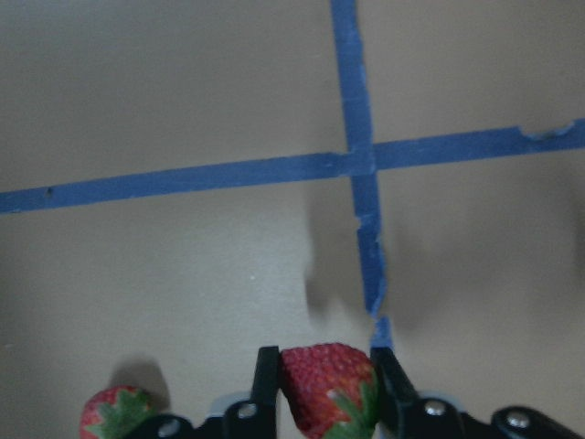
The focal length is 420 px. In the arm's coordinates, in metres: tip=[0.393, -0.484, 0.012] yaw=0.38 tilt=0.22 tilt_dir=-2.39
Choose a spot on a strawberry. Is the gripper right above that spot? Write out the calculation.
Strawberry: pixel (327, 380)
Spot straight below the gripper: (332, 348)
Error right in the picture ≈ 0.005 m
Error up in the picture ≈ 0.018 m (measured in the arm's xy plane; from this camera angle, the point appears below the landing spot)
Picture right, in the arm's axes = (cos(yaw), sin(yaw)) = (cos(0.38), sin(0.38)) = (0.929, 0.371)
Picture up, in the arm's axes = (-sin(yaw), cos(yaw)) = (-0.371, 0.929)
Move = error right × picture right + error up × picture up = 0.005 × (0.929, 0.371) + 0.018 × (-0.371, 0.929) = (-0.002, 0.019) m
Target = tip + move = (0.393, -0.484) + (-0.002, 0.019) = (0.391, -0.465) m
Distance to move = √((-0.002)² + 0.019²) = 0.019 m
Lined up (within 0.02 m)? 0.019 < 0.02, so yes
